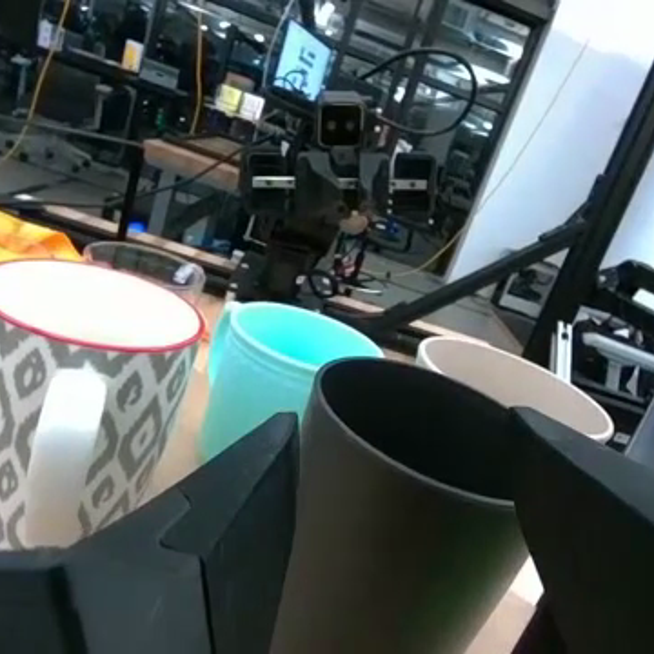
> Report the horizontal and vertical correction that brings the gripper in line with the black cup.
It needs 0.2 inches to the right and 1.7 inches down.
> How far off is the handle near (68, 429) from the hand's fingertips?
Around 4.9 inches to the handle near (68, 429).
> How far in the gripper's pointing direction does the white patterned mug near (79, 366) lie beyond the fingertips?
Close to 3.1 inches.
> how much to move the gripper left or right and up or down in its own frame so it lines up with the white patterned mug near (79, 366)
In the end effector's frame, pointing the fingers straight at the white patterned mug near (79, 366) calls for a shift of 3.8 inches to the left and 0.8 inches down.
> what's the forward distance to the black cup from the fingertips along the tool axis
0.8 inches more.
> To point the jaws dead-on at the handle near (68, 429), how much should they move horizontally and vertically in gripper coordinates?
In the tool frame, pointing the fingers straight at the handle near (68, 429) calls for a shift of 3.9 inches to the left and 1.4 inches down.
